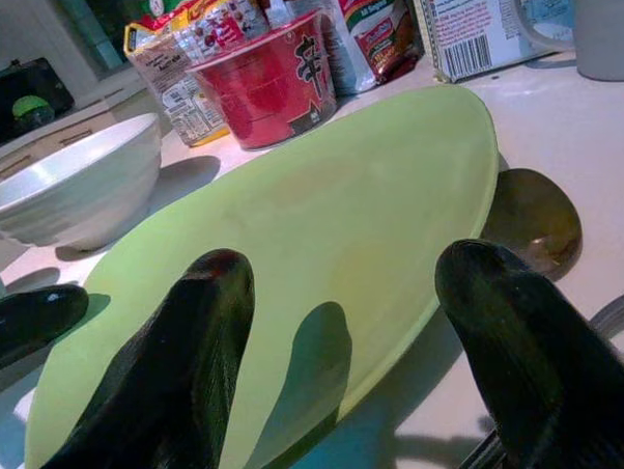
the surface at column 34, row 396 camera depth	0.185m
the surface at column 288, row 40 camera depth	0.324m
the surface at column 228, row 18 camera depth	0.415m
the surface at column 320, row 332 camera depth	0.136m
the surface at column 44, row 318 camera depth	0.205m
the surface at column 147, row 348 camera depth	0.065m
